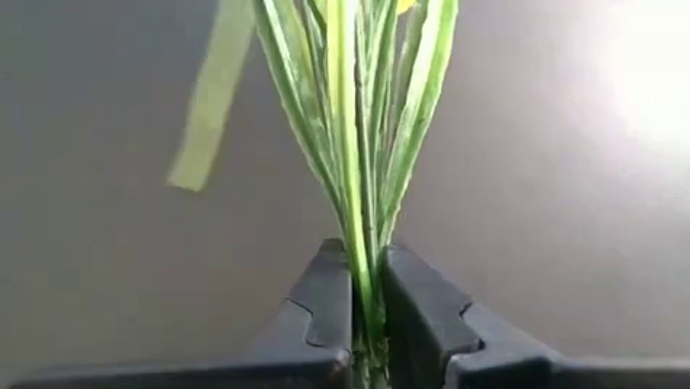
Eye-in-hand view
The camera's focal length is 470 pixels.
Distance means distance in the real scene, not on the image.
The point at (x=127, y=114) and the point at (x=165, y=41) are 1.7 inches apart.
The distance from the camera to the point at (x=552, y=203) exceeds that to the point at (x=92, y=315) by 2.1 inches.
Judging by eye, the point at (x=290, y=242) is 8.0 inches from the camera.
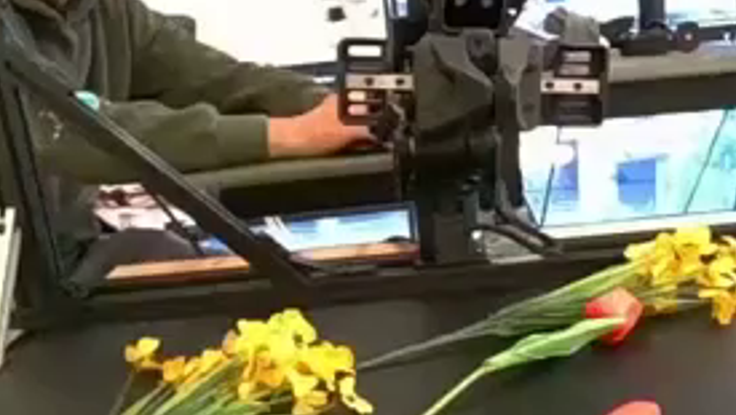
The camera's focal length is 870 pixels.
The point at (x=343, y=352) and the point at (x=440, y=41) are 8.4 inches apart.
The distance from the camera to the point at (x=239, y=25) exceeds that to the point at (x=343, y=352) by 106.3 inches.
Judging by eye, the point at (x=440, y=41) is 22.3 inches from the camera.
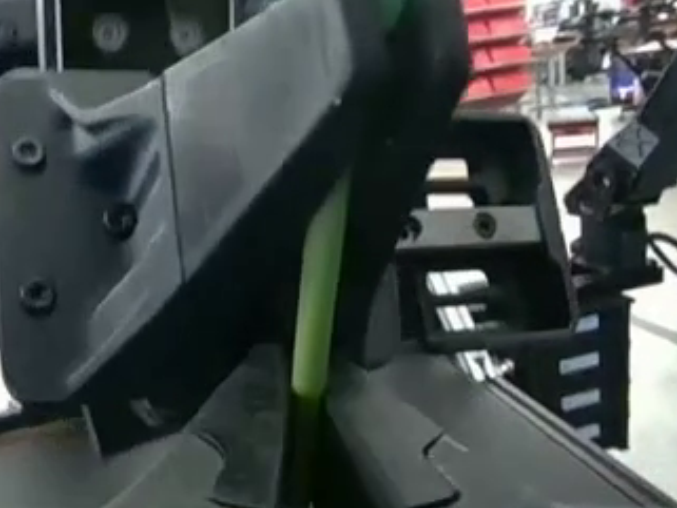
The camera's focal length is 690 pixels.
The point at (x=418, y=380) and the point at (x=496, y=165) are 19.3 inches apart.
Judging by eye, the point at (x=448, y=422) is 22.4 inches from the camera.
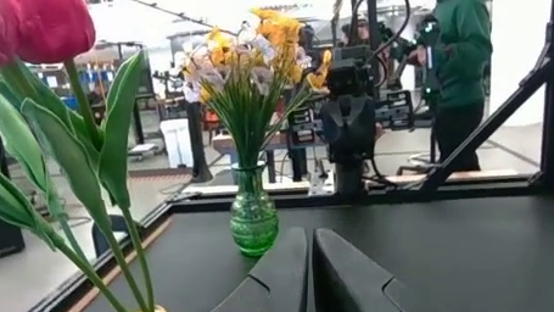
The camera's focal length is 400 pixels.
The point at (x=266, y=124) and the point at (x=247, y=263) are 8.0 inches apart.
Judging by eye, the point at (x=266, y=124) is 21.3 inches from the camera.
